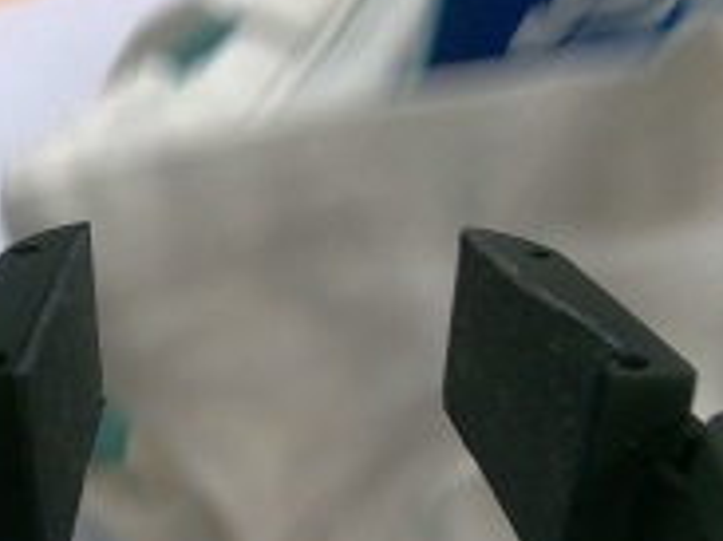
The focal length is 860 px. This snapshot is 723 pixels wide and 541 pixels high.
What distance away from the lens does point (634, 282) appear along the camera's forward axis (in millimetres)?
192

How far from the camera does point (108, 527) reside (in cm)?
20.4

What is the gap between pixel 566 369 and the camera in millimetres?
89

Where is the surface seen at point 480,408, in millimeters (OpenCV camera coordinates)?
(14, 17, 107)

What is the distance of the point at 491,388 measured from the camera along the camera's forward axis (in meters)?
0.105

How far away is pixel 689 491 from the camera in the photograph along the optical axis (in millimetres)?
79

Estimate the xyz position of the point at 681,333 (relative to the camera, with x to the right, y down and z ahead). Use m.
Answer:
(0.066, 0.014, 0.194)

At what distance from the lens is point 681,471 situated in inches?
3.33

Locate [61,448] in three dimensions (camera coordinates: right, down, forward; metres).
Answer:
(-0.031, 0.018, 0.084)

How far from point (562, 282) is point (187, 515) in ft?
0.438

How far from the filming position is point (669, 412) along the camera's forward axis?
0.275ft

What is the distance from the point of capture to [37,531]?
0.076 m

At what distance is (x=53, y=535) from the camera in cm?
7.9
